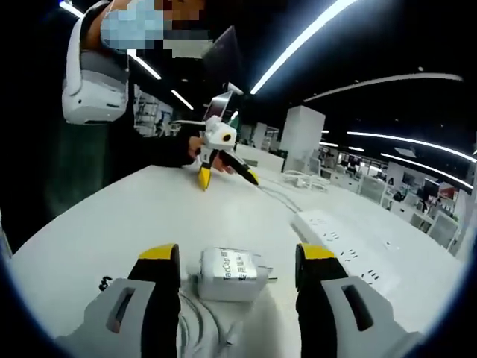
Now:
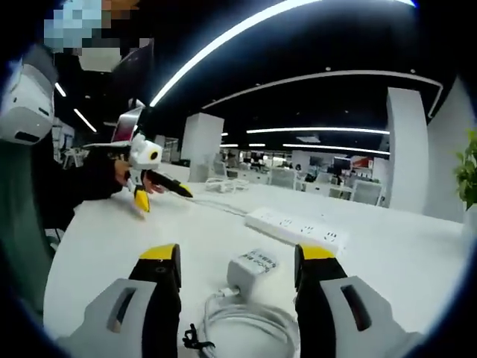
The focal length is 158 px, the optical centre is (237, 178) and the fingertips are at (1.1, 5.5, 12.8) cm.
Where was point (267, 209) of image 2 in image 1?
[322, 213]
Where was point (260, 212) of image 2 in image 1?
[312, 214]
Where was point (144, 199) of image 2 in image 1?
[206, 177]
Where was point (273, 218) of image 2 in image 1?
[321, 226]
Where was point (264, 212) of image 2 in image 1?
[316, 217]
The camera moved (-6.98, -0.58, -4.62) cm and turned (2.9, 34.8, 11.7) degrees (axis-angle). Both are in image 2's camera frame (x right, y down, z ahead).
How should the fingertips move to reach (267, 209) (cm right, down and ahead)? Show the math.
Same point in image 1: (322, 213)
Lens distortion: too large to triangulate
Depth by eye ≈ 34.6 cm
Right of the camera = (x − centre x) × depth ÷ focal length = (267 − 237) × 34.6 ÷ 158 = 6.6 cm
Down from the camera = (y − centre y) × depth ÷ focal length = (209 − 178) × 34.6 ÷ 158 = 6.8 cm
Offset = (right, down, depth) − fingertips = (6.6, 6.8, 34.6) − (1.1, 5.5, 12.8) = (5.5, 1.3, 21.8) cm
Would the fingertips close on that exact spot? no
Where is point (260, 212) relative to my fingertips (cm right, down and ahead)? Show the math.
Same point in image 1: (312, 214)
Lens distortion: too large to triangulate
Depth by eye ≈ 33.1 cm
Right of the camera = (x − centre x) × depth ÷ focal length = (260 − 237) × 33.1 ÷ 158 = 4.8 cm
Down from the camera = (y − centre y) × depth ÷ focal length = (212 − 178) × 33.1 ÷ 158 = 7.1 cm
Offset = (right, down, depth) − fingertips = (4.8, 7.1, 33.1) − (1.1, 5.5, 12.8) = (3.7, 1.6, 20.3) cm
Would the fingertips close on that exact spot? no
